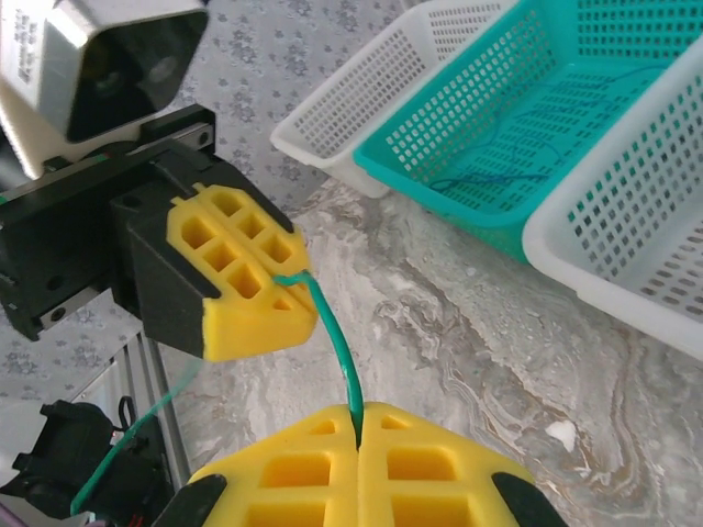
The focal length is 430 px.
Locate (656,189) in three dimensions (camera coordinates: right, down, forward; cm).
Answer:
(23.3, -5.7, 32.6)

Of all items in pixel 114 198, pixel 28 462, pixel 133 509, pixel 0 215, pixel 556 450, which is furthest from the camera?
pixel 133 509

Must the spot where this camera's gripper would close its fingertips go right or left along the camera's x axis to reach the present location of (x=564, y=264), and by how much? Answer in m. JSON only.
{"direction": "right", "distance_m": 0.128}

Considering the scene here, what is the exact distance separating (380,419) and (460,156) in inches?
20.29

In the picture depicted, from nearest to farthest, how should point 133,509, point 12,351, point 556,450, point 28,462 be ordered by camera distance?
point 556,450
point 28,462
point 133,509
point 12,351

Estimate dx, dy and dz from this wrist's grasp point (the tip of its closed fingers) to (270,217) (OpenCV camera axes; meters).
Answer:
(-0.032, -0.053, 0.070)

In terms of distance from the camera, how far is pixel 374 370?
423 mm

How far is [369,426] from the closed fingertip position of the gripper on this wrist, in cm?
1.5

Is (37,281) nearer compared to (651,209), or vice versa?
(37,281)

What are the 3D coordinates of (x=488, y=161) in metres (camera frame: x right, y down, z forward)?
(0.166, -0.125, 0.526)

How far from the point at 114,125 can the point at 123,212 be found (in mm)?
28

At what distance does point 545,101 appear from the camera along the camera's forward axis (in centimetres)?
54.1

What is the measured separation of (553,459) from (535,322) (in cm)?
11.3

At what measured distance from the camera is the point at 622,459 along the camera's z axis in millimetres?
276

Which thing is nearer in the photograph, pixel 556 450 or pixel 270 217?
pixel 270 217

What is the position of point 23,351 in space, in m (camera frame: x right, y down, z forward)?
(-0.503, 0.134, 0.648)

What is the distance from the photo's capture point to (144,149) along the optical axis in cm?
15.7

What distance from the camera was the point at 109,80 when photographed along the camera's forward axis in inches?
4.64

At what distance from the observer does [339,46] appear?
714 mm

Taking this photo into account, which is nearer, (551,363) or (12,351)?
(551,363)

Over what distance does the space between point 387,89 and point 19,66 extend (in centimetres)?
69.2

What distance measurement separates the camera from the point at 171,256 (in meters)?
0.135

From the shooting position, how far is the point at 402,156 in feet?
1.716

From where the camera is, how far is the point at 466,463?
6.6 centimetres

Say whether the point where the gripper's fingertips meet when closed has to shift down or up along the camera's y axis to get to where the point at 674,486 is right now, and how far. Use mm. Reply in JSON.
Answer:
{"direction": "down", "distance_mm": 98}

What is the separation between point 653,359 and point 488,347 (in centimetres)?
12.0

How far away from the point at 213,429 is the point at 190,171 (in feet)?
1.350
